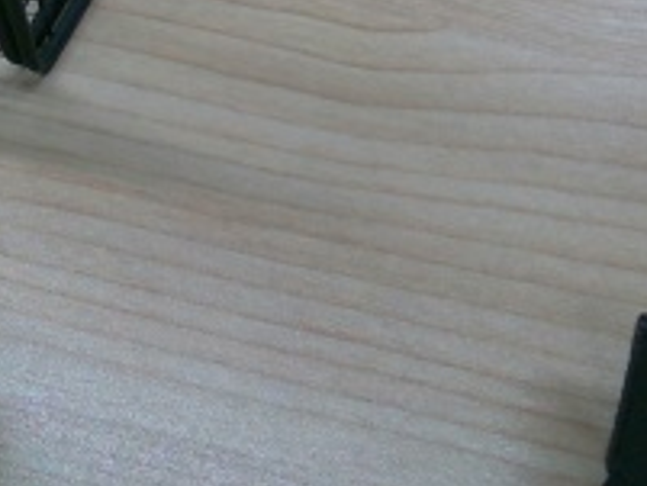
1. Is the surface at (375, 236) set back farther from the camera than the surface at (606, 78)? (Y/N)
N.
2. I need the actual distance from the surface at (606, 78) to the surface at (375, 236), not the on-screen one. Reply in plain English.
The distance is about 5.7 cm.
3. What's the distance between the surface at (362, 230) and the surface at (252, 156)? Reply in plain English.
I'd say 2.3 cm.
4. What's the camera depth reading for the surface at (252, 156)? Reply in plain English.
Maybe 12.0 cm.
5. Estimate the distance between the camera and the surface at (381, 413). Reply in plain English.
I'd estimate 10.1 cm.
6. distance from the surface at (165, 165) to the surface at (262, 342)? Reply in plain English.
It's about 3.6 cm.
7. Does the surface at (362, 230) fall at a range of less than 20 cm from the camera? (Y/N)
Y.
